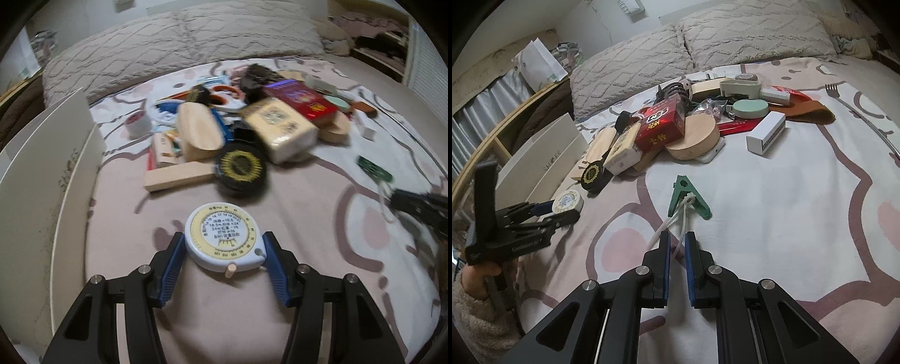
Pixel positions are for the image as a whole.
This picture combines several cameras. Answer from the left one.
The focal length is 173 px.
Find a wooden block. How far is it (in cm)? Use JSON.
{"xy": [179, 175], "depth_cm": 15.6}
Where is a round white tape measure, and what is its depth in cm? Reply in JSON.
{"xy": [224, 238], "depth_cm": 10.5}
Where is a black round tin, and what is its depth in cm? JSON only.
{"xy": [241, 168], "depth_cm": 14.2}
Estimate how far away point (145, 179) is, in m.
0.153
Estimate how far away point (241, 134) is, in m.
0.163
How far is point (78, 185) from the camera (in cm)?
14.4
